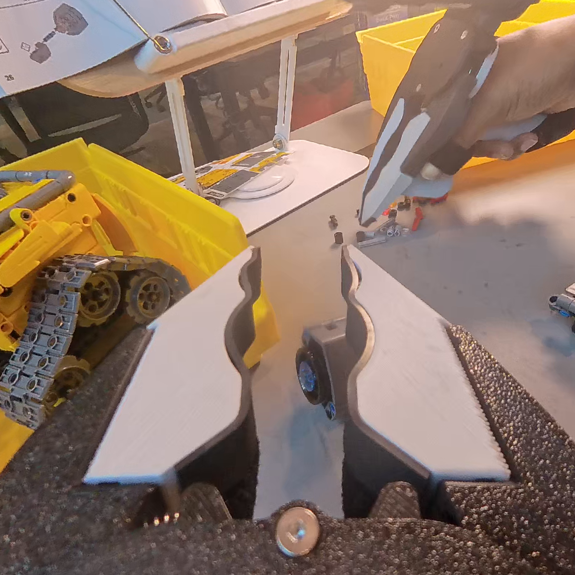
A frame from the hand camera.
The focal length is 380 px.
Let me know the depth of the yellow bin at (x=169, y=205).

Maybe 25.7 cm.

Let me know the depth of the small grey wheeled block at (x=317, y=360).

Maybe 19.2 cm.

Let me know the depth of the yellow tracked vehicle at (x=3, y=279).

Maybe 19.7 cm.

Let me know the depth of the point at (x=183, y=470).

Maybe 6.5 cm.

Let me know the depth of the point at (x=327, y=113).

Maybe 199.1 cm.

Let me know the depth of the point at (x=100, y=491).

Maybe 6.2 cm.

